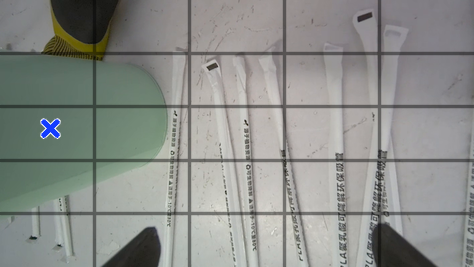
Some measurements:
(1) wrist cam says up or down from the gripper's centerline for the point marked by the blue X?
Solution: up
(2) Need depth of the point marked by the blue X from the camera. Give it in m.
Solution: 0.14
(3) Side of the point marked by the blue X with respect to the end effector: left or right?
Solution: left
